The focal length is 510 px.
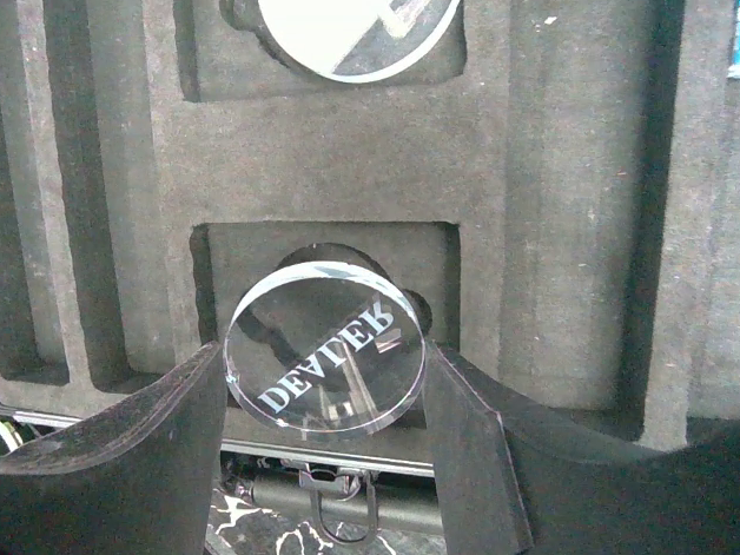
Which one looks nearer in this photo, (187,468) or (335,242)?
(187,468)

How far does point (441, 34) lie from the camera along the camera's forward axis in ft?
0.490

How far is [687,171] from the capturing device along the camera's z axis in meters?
0.138

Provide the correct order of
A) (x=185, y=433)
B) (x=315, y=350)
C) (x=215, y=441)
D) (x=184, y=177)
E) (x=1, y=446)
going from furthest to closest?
(x=1, y=446)
(x=184, y=177)
(x=315, y=350)
(x=215, y=441)
(x=185, y=433)

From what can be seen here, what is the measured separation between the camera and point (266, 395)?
152mm

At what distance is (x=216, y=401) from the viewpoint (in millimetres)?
121

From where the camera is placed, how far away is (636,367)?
158mm

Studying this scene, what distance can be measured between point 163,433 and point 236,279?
10.4cm

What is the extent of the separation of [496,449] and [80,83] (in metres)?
0.196

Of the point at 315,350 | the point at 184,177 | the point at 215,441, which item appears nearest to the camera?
the point at 215,441

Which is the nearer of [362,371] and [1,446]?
[362,371]

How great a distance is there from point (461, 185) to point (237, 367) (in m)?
0.084

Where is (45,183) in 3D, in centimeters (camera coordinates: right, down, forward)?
(-12.1, -3.5, 18.2)

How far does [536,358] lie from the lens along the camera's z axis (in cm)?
17.7

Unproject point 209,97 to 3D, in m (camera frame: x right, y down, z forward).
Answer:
(-0.055, -0.062, 0.172)

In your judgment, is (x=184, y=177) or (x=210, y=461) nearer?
(x=210, y=461)

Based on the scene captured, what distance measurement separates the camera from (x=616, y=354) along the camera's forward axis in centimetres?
16.8

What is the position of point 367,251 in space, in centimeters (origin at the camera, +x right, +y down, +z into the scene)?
(-0.1, -0.9, 17.1)

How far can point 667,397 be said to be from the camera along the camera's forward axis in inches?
5.93

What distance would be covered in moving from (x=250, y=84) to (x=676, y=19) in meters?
0.123

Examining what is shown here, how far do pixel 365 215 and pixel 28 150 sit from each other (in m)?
0.157

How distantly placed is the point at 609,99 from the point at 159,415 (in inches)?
5.91

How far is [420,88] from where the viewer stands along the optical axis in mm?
148
